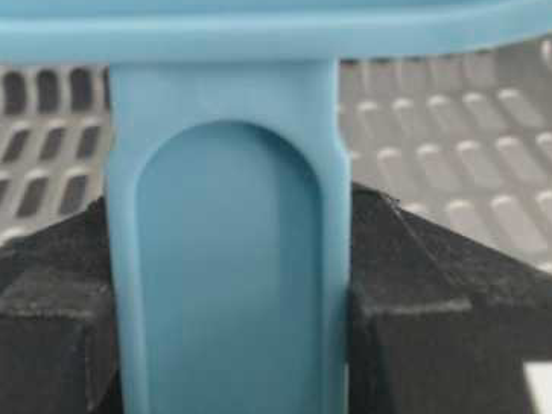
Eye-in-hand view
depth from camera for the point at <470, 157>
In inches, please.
Estimated at 14.3 inches.
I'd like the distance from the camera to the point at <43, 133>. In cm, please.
38.8 centimeters from the camera.
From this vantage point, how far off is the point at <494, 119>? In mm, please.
Maybe 384 millimeters.
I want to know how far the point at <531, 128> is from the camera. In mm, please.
Maybe 376 millimeters.
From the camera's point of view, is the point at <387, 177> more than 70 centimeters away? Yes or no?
No.
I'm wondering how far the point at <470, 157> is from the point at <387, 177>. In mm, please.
The distance is about 34 millimeters.
